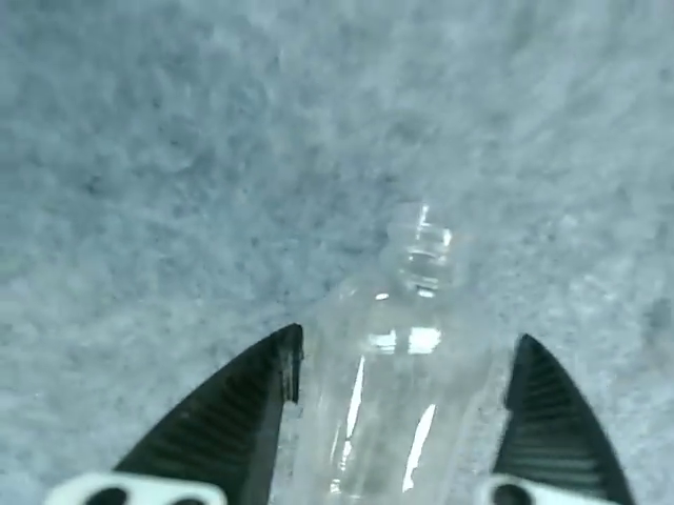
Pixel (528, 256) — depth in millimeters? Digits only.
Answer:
126
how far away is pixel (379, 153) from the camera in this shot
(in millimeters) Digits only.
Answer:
117
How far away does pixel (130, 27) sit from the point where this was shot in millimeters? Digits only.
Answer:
108
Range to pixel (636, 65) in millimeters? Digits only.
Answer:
107
